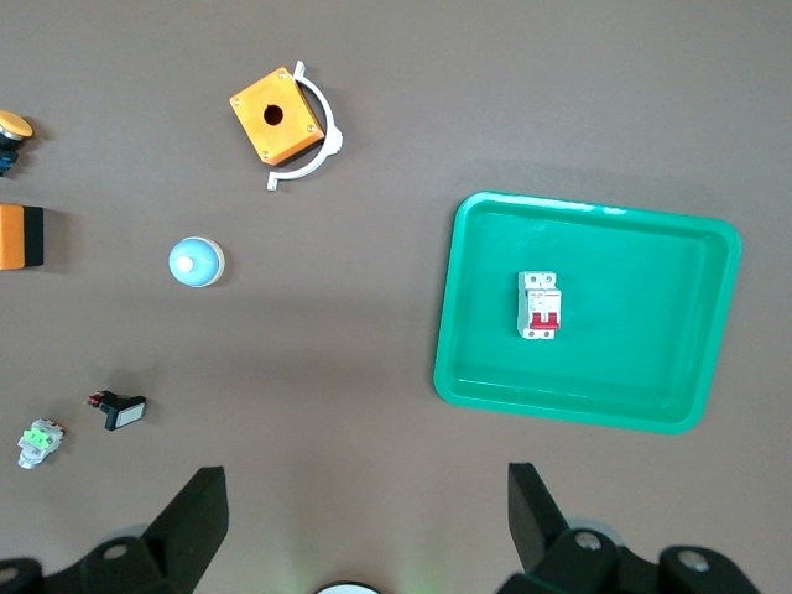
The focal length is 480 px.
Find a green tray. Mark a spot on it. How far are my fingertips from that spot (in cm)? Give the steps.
Where the fingertips would meet: pixel (367, 473), depth ≈ 16.4 cm
Green tray: pixel (619, 246), depth ≈ 57.9 cm
Forward = object depth - fingertip depth = 57.9 - 16.4 = 41.5 cm
Right of the fingertips ≈ 27.8 cm
Down from the fingertips ≈ -12.3 cm
Total distance = √(forward² + right² + down²) = √(41.5² + 27.8² + (-12.3)²) = 51.4 cm
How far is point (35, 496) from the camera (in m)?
0.681
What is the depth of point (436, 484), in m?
0.643
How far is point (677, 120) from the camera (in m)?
0.554
